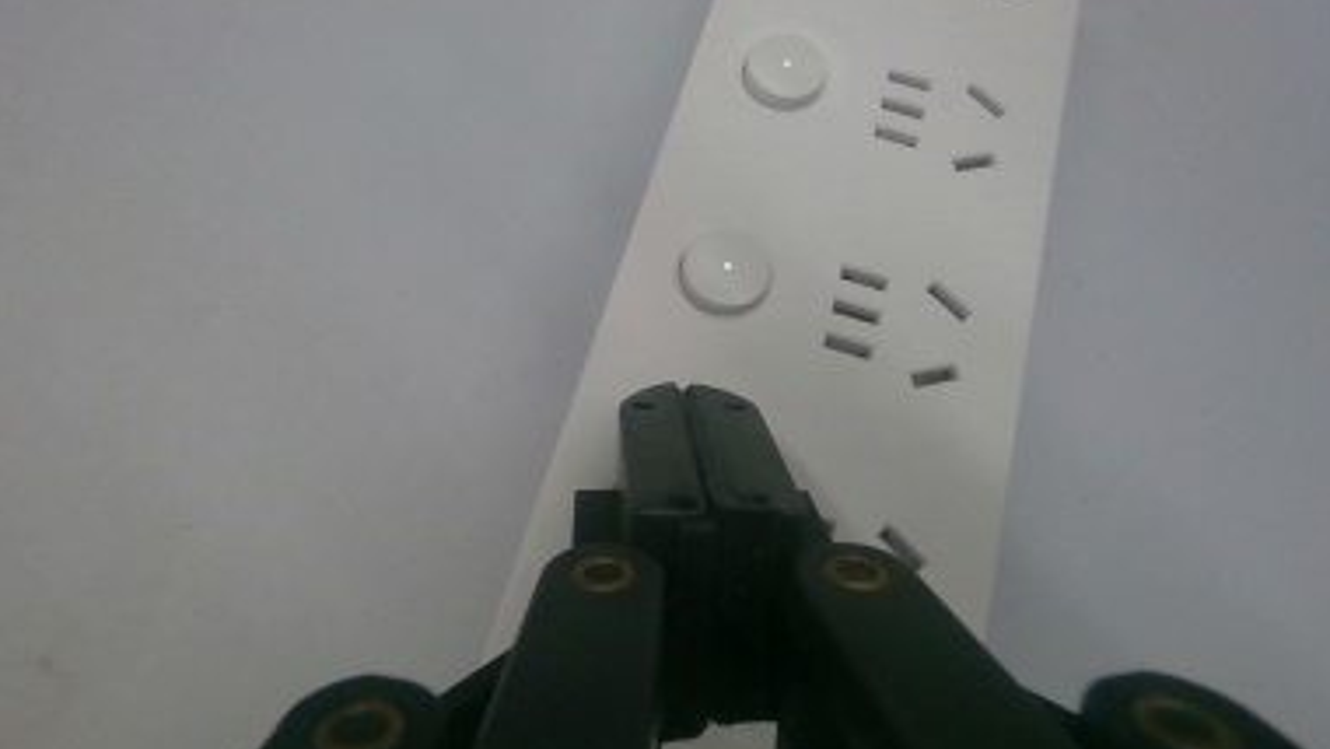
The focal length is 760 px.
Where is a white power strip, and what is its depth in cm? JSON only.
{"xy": [827, 278], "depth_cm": 12.0}
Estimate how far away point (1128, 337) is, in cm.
15.3
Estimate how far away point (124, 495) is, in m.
0.136
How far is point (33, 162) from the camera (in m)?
0.156
